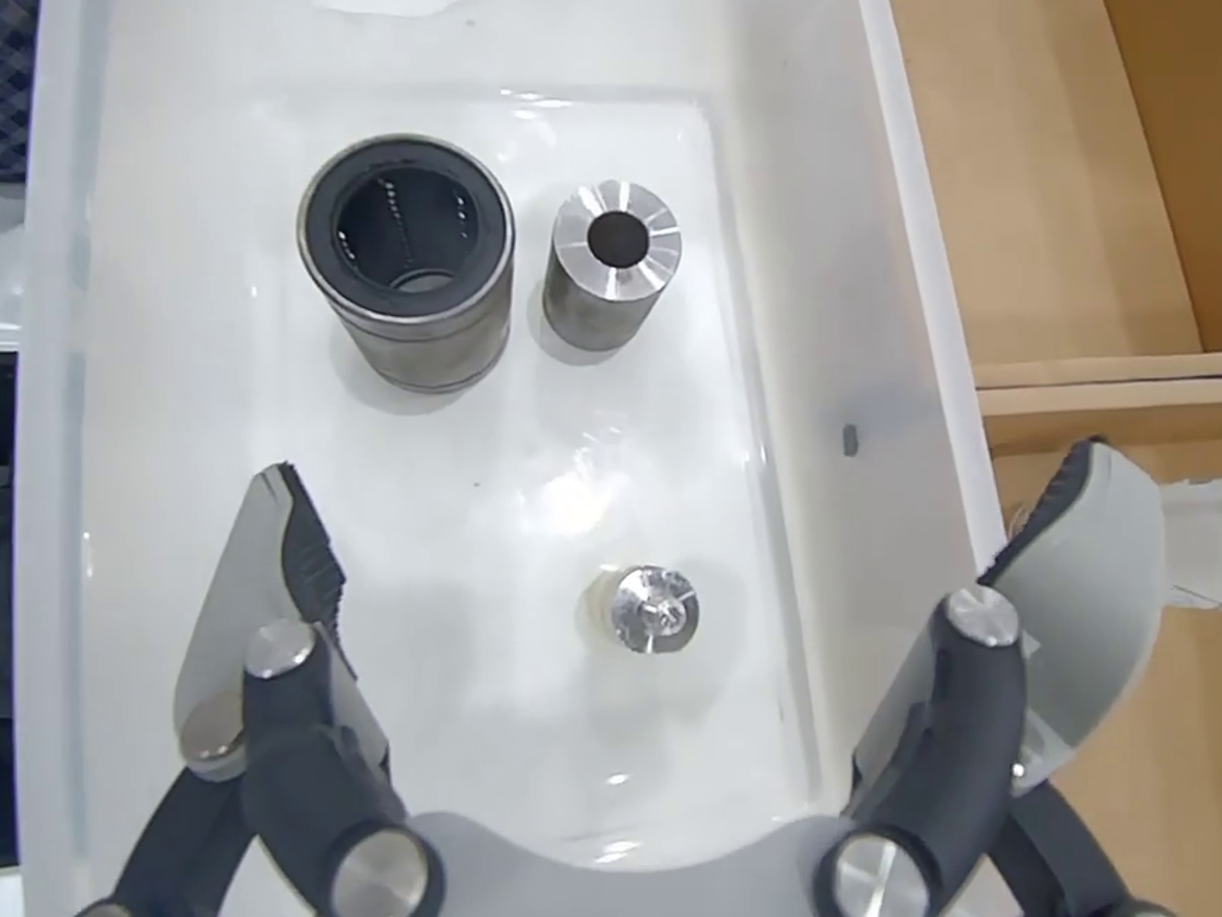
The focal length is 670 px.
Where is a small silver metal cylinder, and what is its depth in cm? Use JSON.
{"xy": [617, 241], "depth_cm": 19.8}
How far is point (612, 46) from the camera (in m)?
0.225
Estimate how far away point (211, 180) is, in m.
0.217
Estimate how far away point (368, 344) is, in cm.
18.0
